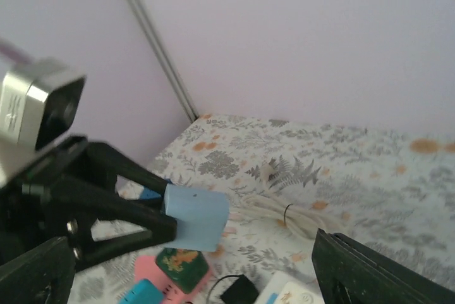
(1) Is the white power strip still farther away than 220 millimeters along the line the tool tip is pointing?
A) Yes
B) No
Solution: B)
(2) The white power strip: left or right of the hand?
A) right
B) left
Solution: A)
